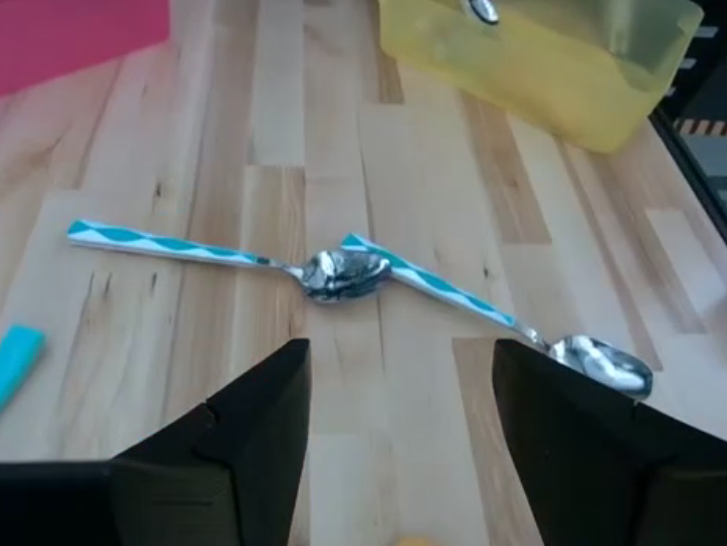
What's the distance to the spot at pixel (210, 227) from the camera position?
approx. 33.6 centimeters
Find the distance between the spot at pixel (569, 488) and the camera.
approx. 7.6 centimeters
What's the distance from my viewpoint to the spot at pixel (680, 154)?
approx. 44.4 centimeters
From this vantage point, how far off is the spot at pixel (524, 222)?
approx. 37.4 centimeters
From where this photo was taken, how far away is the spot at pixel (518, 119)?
approx. 44.4 centimeters
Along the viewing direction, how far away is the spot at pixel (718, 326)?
approx. 34.0 centimeters
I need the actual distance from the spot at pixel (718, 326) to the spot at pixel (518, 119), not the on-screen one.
approx. 22.4 centimeters
